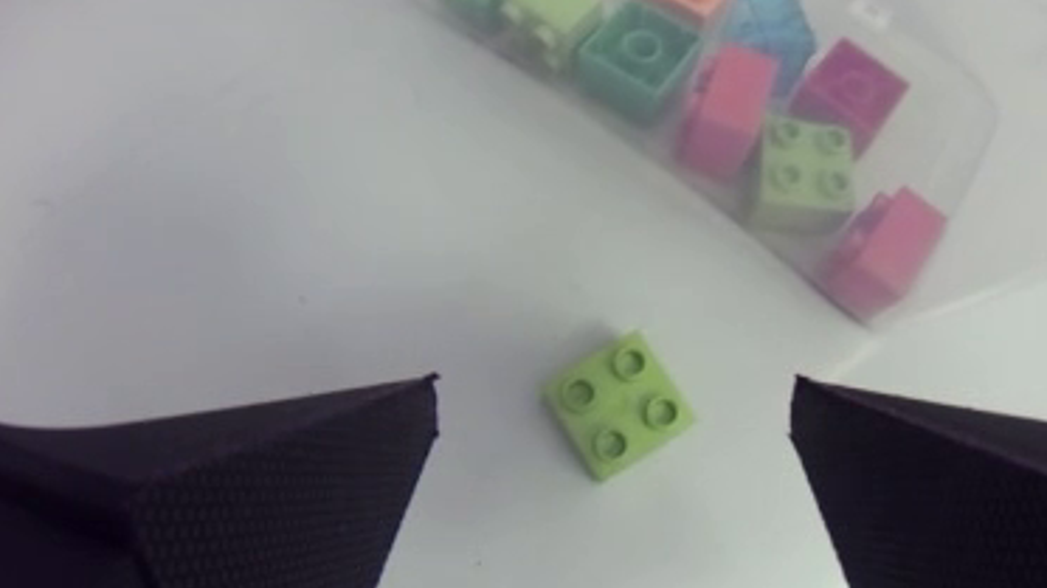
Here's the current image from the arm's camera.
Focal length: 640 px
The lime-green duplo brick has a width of 31 mm.
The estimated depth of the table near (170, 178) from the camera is 202 mm.
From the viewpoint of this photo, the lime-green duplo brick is 169 mm away.
